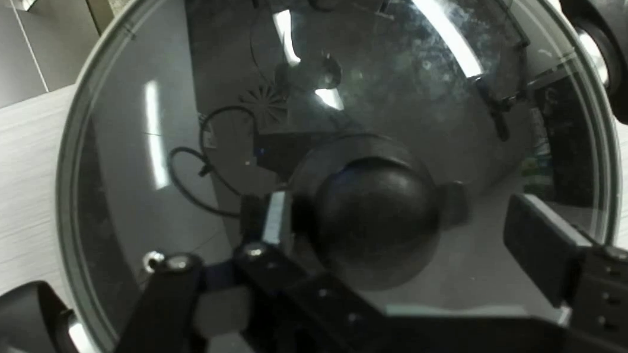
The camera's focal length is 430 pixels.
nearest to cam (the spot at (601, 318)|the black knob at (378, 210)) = the spot at (601, 318)
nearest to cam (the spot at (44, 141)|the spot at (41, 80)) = the spot at (44, 141)
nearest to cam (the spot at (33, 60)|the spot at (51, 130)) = the spot at (51, 130)
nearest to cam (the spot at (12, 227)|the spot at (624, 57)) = the spot at (624, 57)
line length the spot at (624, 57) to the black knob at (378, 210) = 5.6 in
